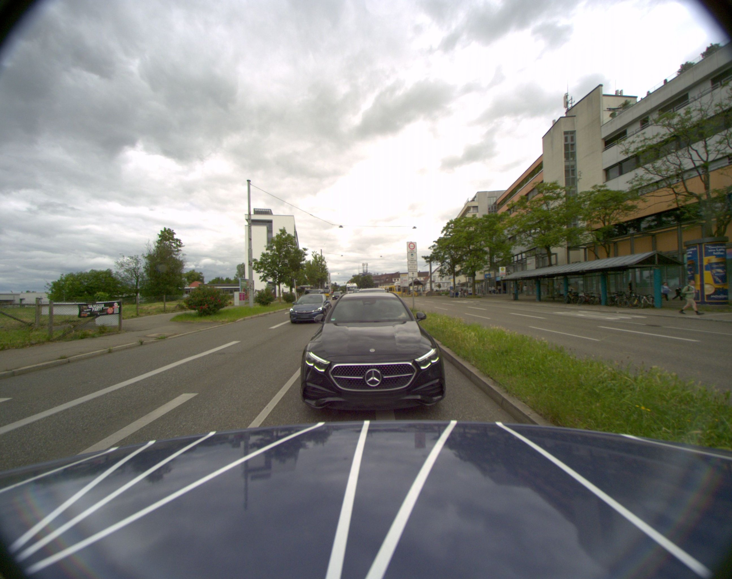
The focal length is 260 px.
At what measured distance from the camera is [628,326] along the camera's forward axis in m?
11.8

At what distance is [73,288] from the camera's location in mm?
35977

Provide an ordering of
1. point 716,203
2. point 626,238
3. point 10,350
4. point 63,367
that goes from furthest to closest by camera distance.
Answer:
point 626,238 → point 716,203 → point 10,350 → point 63,367

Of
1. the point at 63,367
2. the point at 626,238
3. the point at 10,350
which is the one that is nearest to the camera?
the point at 63,367

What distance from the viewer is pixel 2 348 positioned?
7410 mm

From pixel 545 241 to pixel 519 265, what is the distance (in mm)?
23840

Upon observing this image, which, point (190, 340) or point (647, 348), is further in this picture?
point (190, 340)

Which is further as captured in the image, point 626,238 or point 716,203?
point 626,238

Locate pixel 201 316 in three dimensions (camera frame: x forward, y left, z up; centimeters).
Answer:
(1511, 974, -139)

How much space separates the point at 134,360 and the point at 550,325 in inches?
610

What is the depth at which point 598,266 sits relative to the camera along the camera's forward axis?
19172 millimetres

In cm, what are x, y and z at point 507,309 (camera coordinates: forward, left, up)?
(2065, -1121, -139)

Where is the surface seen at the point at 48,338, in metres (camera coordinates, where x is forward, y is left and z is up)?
(9.15, 11.34, -1.63)

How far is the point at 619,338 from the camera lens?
28.8ft

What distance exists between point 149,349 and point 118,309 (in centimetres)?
363

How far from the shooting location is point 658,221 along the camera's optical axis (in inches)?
963

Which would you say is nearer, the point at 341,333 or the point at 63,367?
the point at 341,333

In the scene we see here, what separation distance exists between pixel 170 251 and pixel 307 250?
4210 centimetres

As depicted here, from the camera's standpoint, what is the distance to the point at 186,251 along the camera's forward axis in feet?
179

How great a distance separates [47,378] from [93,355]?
5.51 ft

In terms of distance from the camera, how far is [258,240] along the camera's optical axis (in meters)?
73.9

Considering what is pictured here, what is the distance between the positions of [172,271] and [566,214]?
200 ft

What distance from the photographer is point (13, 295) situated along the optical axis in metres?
39.5
